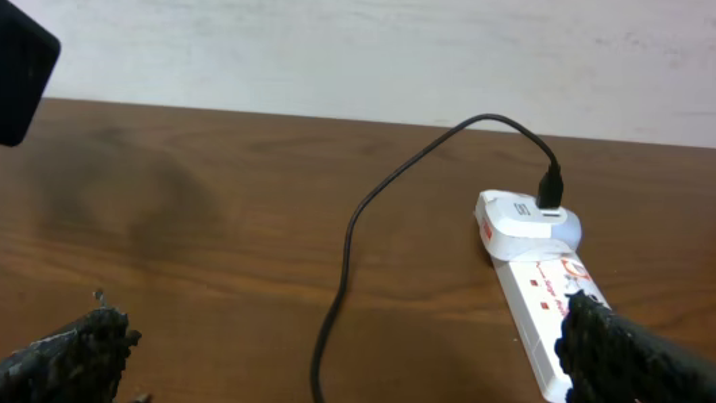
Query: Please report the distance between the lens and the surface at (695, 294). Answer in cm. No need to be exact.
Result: 37
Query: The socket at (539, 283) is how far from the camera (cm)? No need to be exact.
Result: 33
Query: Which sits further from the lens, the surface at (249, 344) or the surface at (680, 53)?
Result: surface at (680, 53)
